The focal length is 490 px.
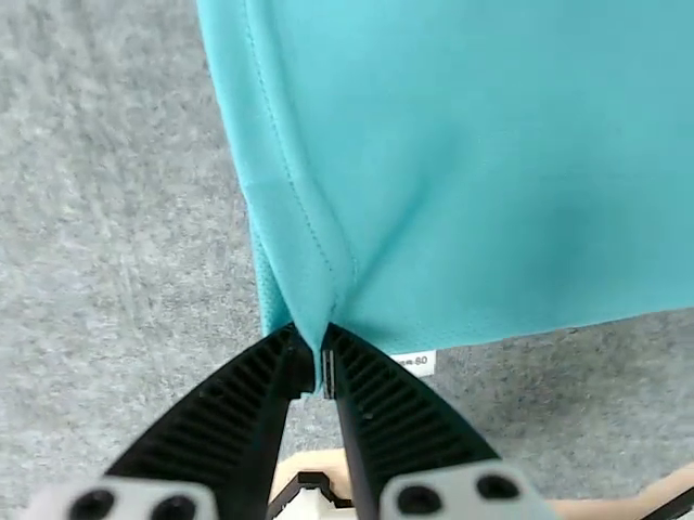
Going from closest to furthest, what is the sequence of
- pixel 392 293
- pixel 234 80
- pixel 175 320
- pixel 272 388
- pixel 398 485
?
pixel 398 485 < pixel 272 388 < pixel 234 80 < pixel 392 293 < pixel 175 320

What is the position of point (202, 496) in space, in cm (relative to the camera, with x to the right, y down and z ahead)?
(-1.9, 3.5, 7.2)

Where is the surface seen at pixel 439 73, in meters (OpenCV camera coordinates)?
(0.033, -0.056, 0.153)

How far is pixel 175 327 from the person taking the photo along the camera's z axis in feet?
0.71

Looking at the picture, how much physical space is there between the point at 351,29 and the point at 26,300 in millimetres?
171

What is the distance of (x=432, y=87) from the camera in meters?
0.15

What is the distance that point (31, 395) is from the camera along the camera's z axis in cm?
23.6

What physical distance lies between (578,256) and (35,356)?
0.23 m

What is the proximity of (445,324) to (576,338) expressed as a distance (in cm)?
7.3

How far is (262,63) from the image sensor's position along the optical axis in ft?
0.49

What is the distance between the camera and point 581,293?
18.7 centimetres

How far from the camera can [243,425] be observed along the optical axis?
0.305ft

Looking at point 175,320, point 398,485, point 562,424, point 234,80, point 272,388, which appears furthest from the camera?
point 562,424

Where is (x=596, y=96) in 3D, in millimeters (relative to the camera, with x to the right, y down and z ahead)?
(84, -50, 157)

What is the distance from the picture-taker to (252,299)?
0.21 metres

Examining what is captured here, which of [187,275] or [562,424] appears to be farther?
[562,424]

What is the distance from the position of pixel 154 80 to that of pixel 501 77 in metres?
0.11

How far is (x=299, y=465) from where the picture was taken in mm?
267

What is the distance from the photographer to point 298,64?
15.1 centimetres

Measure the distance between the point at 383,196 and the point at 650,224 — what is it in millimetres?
96

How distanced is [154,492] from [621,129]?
6.61 inches

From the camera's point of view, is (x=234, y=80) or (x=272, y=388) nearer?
(x=272, y=388)

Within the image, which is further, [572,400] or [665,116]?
[572,400]
